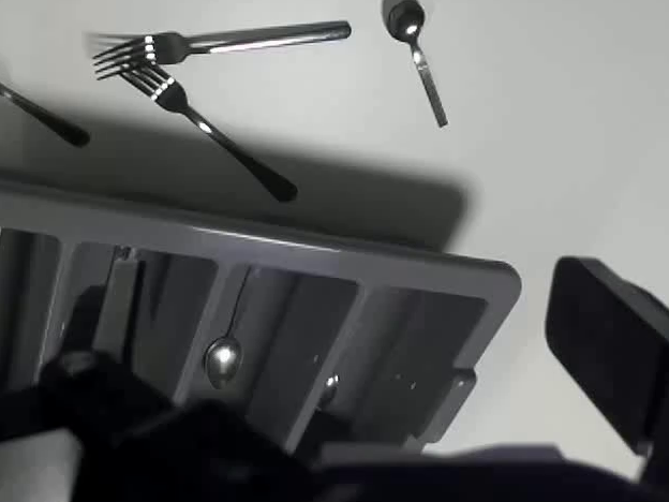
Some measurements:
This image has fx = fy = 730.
Which is more close to camera, point [531, 296] or the white table seen at [605, 124]? -> white table seen at [605, 124]
Which is farther out, point [274, 59] or point [320, 379]? -> point [320, 379]
What's the spatial distance between point [531, 296] and the white table seen at [605, 124], in inches? A rough figure will do. Number only. -> 8
is the camera less than 12 in away from point [95, 202] -> No
Identify the one closer to the camera: point [46, 174] or point [594, 92]. -> point [46, 174]
Guess how far point [595, 45] is from the lens. (in inches) A rough figure will do. Number only. -> 26
For the log: distance between point [95, 202] and point [320, 379], in inches? A rough figure will do. Number only. -> 11
